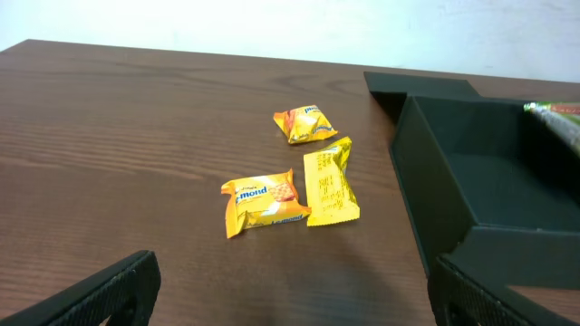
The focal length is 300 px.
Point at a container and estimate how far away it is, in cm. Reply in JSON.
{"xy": [471, 182], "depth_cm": 34.3}
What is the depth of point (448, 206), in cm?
23.5
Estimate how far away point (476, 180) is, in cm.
34.6
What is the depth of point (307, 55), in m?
0.599
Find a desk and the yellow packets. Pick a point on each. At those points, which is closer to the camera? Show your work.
Desk: at (110, 136), depth ≈ 37.6 cm
Yellow packets: at (264, 201), depth ≈ 27.6 cm
Compare the depths: 27.6 < 37.6
Closer: yellow packets
